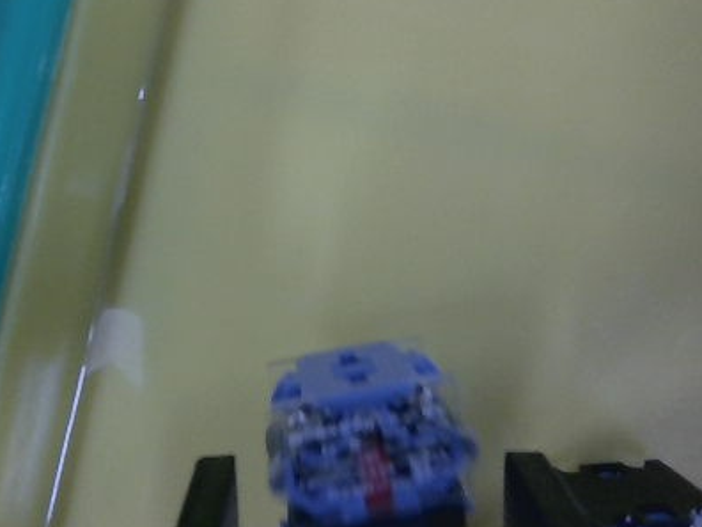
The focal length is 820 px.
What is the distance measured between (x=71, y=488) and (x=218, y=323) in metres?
0.05

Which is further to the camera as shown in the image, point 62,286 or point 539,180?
point 539,180

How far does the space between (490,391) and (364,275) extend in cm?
4.1

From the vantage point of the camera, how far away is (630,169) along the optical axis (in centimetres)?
19.8

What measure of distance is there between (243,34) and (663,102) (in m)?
0.10

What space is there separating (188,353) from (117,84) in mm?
63

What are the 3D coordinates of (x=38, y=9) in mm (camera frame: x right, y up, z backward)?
(-58, 47, -146)

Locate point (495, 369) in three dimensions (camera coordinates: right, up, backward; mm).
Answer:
(34, -25, -201)

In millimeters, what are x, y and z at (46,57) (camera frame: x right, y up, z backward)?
(-56, 38, -148)

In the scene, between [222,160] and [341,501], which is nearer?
[341,501]

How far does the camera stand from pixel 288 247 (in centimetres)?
19.1

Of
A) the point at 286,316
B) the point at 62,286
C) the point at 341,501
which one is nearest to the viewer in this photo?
the point at 341,501

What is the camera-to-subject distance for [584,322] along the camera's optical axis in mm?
202

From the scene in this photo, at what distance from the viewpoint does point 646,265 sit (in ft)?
0.66

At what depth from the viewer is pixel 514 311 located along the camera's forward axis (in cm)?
20.0

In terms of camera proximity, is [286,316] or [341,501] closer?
[341,501]

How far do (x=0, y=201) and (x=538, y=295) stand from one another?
122 millimetres

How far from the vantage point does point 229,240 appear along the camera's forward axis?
0.19 m

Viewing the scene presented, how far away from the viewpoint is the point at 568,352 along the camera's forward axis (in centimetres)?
20.3

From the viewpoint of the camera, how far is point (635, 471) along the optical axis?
201mm

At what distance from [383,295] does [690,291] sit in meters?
0.07

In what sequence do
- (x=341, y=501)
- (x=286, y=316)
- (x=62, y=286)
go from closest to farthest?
1. (x=341, y=501)
2. (x=62, y=286)
3. (x=286, y=316)

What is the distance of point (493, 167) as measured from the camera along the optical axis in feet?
0.64
